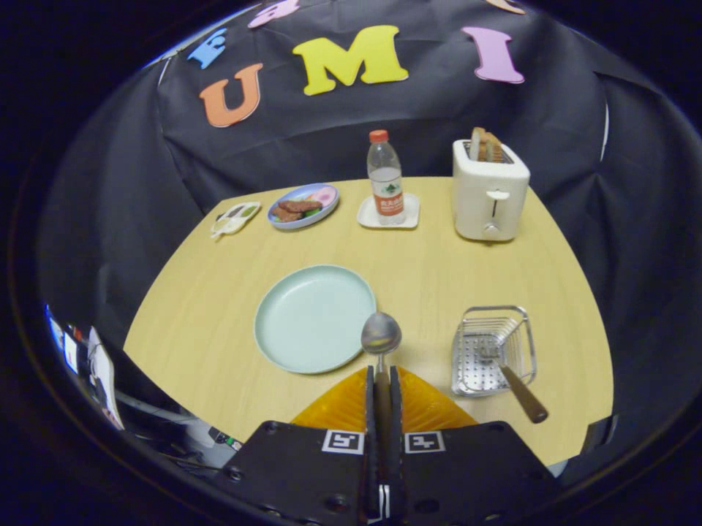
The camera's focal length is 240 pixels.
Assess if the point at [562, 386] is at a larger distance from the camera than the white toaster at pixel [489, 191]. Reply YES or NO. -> NO
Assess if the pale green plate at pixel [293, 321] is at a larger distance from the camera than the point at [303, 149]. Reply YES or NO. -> NO
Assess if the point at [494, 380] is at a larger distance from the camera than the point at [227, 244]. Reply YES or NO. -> NO
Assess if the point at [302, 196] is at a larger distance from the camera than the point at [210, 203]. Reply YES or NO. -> NO
